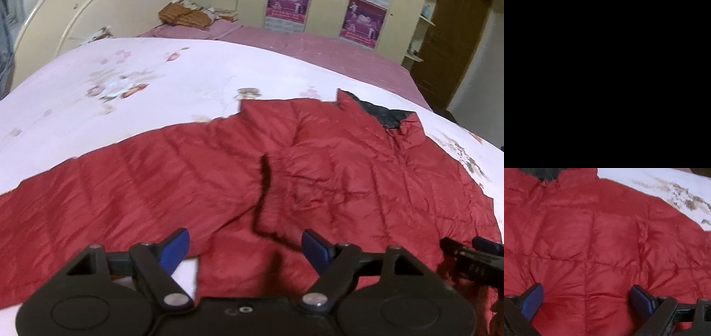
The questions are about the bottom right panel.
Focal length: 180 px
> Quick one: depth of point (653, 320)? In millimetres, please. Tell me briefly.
Looks like 77 millimeters.
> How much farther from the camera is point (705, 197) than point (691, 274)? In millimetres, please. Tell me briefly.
About 178 millimeters further away.
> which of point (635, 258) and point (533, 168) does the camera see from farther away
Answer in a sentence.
That's point (533, 168).
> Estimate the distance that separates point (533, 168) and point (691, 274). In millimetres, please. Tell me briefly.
roughly 318 millimeters
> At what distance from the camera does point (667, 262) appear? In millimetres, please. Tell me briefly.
Maybe 186 millimeters.
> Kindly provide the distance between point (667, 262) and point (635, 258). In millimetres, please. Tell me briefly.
Approximately 36 millimeters.
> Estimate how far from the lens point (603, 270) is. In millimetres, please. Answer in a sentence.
That's 165 millimeters.
